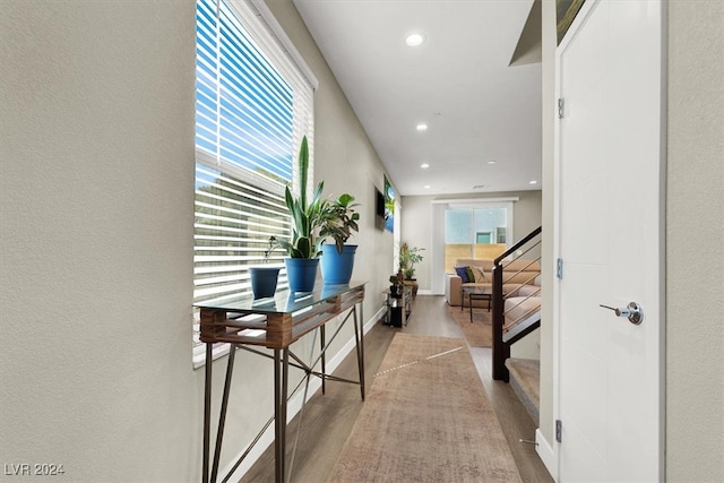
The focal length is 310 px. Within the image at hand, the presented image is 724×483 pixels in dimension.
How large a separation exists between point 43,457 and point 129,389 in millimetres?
223

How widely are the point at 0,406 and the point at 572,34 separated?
227 centimetres

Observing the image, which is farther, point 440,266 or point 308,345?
point 440,266

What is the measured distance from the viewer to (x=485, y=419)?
6.71 ft

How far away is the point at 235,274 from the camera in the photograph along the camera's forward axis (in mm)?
1519

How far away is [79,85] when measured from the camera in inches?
31.4

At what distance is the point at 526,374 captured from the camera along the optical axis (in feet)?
7.63

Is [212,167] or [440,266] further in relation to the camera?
[440,266]

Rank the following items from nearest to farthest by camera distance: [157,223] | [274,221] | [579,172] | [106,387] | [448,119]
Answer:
[106,387], [157,223], [579,172], [274,221], [448,119]

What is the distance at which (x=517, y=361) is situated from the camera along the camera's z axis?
2.60 metres

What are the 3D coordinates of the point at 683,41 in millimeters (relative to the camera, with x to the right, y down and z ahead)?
(836, -520, 796)

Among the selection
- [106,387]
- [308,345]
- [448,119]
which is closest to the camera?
[106,387]

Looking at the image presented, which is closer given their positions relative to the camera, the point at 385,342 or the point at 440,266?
the point at 385,342

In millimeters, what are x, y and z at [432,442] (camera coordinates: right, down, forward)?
(413, 1176, 1790)

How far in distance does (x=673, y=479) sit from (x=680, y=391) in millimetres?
243

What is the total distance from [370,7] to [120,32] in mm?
1625

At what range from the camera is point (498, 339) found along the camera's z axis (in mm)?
2707

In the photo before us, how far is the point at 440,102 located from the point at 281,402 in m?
3.20

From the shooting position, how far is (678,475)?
0.80m

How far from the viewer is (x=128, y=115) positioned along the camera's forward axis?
931 millimetres

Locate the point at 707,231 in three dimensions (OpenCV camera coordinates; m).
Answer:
(0.81, -0.02, 0.72)

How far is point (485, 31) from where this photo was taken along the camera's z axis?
88.0 inches

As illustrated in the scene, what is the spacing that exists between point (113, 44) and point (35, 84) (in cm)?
27
